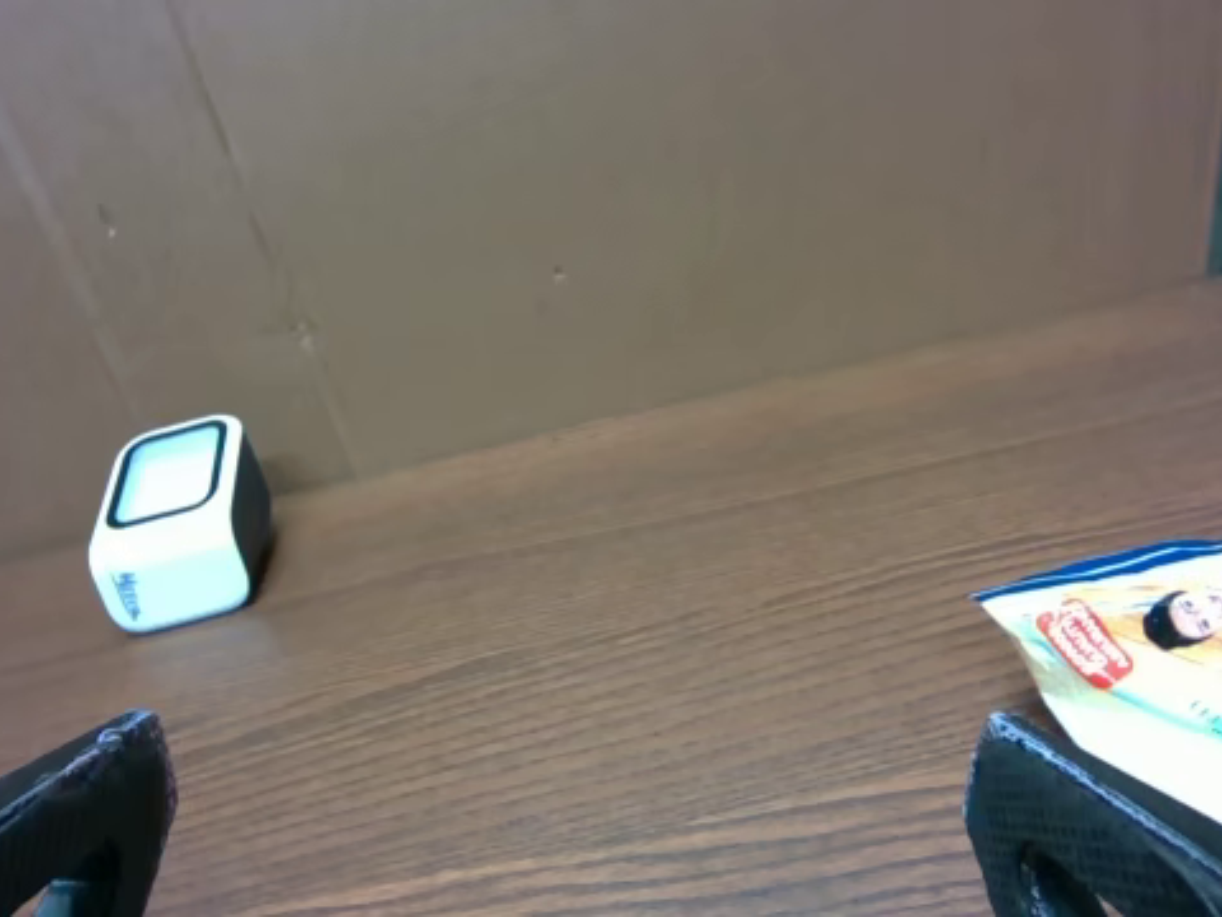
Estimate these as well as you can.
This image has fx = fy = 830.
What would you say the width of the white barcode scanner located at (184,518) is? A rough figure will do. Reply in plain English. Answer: The white barcode scanner located at (184,518) measures 11 centimetres across.
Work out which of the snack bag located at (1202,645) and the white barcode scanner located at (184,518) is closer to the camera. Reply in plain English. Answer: Of the snack bag located at (1202,645) and the white barcode scanner located at (184,518), the camera is closer to the snack bag.
